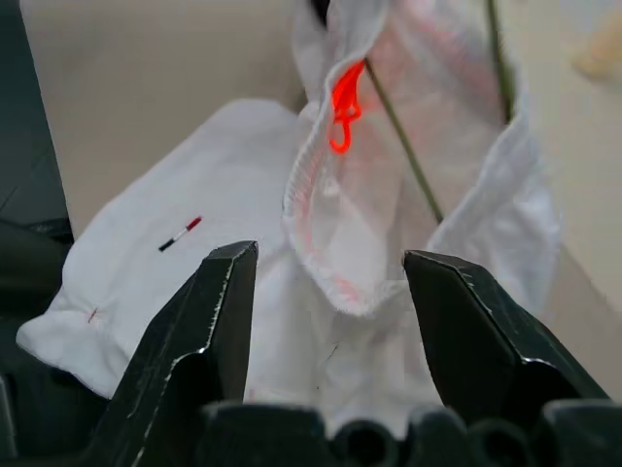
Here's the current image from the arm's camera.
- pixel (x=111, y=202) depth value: 10.9 in
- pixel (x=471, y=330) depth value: 2.7 in
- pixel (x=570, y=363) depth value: 2.3 in
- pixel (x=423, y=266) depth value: 3.6 in
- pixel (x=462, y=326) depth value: 2.8 in
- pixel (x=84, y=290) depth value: 9.4 in
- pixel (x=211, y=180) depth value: 11.8 in
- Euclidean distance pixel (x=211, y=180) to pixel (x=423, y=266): 9.3 in
